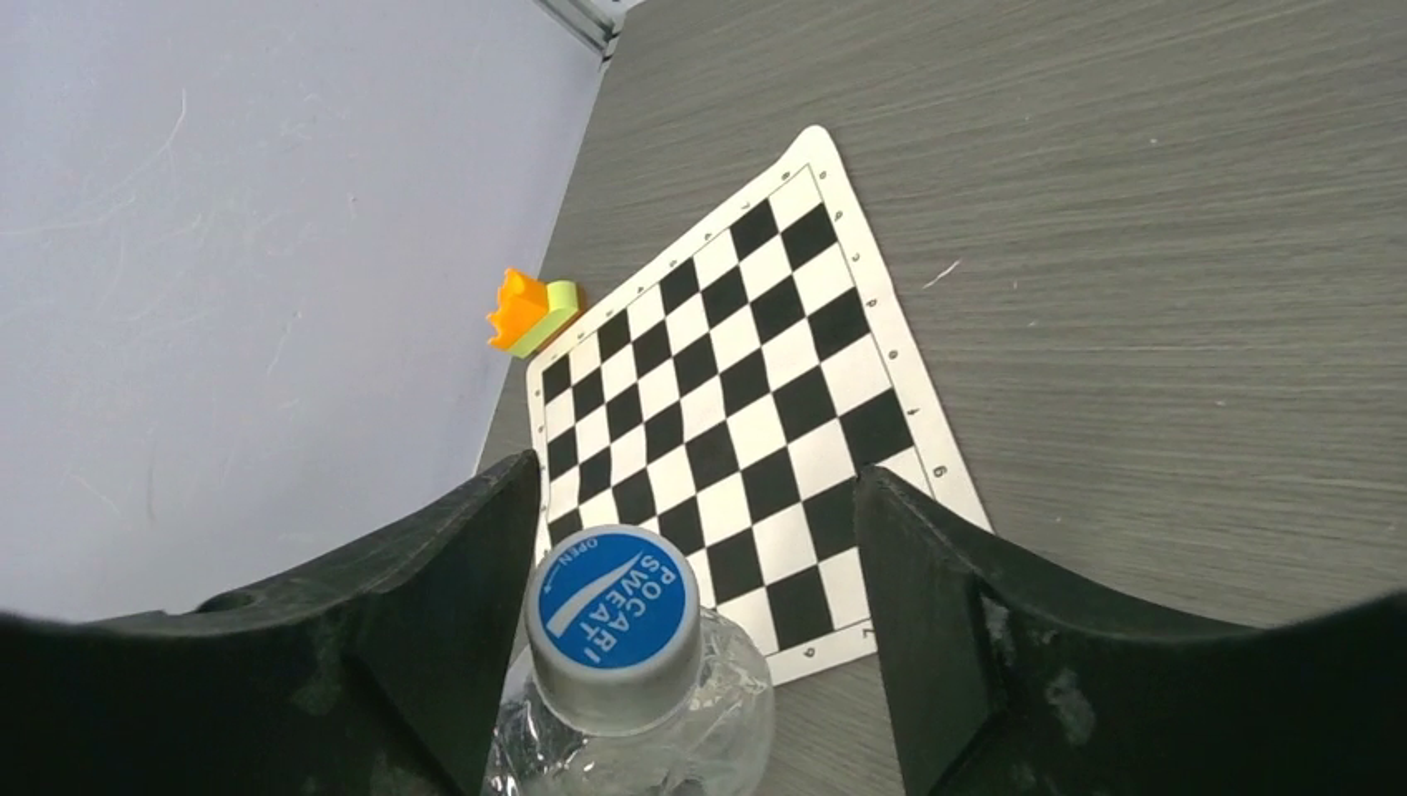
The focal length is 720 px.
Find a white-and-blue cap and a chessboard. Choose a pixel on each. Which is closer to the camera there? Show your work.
White-and-blue cap: pixel (613, 587), depth ~ 12.1 cm
Chessboard: pixel (730, 385), depth ~ 47.1 cm
Compare the depths: 12.1 < 47.1
Closer: white-and-blue cap
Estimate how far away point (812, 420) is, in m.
0.419
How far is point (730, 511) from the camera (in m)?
0.438
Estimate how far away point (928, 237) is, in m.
0.405
